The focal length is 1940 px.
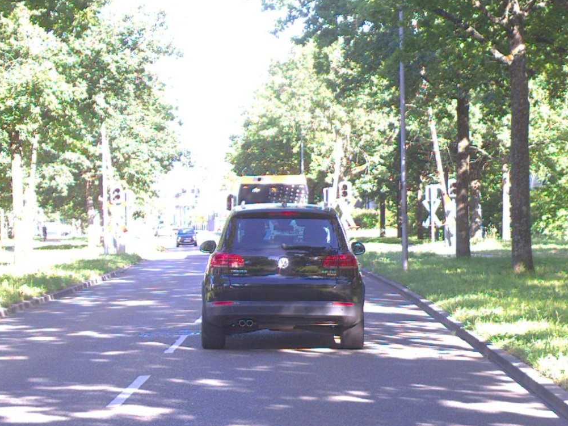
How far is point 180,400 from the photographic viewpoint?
1582 cm

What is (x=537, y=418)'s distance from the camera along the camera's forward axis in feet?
47.9

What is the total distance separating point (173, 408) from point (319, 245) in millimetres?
5809

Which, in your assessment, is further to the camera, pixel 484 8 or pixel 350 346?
pixel 484 8

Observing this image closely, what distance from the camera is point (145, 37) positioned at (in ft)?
185

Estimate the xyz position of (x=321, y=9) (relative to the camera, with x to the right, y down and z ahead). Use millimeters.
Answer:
(742, -4021, 38779)

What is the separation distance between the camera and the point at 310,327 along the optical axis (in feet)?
69.0

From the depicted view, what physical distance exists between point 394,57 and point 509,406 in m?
34.8

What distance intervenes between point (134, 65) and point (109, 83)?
3.34 metres

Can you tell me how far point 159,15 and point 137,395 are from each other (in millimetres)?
39865

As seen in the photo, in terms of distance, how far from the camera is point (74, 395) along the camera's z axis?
1657 cm

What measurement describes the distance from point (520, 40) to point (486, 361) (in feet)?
70.4

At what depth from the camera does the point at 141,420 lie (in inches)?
562

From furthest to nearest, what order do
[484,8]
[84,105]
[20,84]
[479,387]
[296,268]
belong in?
1. [84,105]
2. [20,84]
3. [484,8]
4. [296,268]
5. [479,387]

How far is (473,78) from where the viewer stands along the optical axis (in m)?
44.5

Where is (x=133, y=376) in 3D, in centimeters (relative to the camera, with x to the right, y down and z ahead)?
(-142, 153, 1836)

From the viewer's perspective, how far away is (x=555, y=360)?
17.9 meters

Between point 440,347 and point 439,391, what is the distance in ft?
17.6

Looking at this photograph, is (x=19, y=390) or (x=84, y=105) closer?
(x=19, y=390)

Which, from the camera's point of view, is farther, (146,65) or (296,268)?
(146,65)

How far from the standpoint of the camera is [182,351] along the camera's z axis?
848 inches

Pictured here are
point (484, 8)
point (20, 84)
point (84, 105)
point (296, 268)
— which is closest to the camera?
point (296, 268)

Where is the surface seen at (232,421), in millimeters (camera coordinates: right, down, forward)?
(-385, 1540, 14423)
